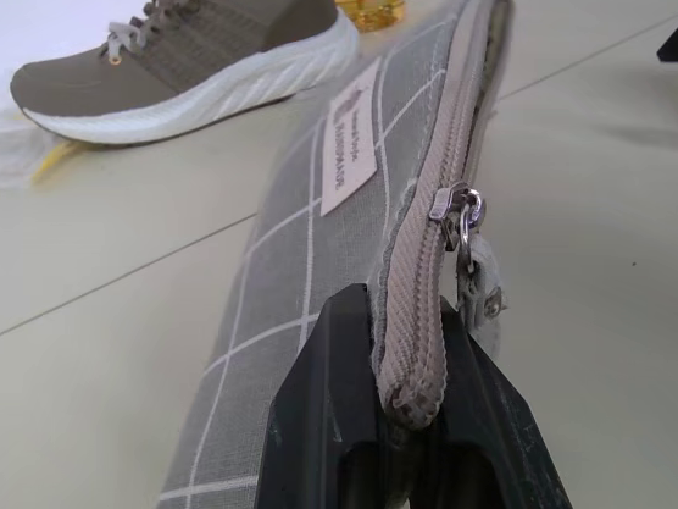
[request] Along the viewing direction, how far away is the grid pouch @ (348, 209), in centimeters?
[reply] 12.9
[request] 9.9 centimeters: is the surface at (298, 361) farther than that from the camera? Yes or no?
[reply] No.
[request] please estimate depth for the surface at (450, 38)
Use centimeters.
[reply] 12.4
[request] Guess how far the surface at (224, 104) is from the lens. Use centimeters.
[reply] 37.1
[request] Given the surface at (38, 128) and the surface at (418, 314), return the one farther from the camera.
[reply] surface at (38, 128)
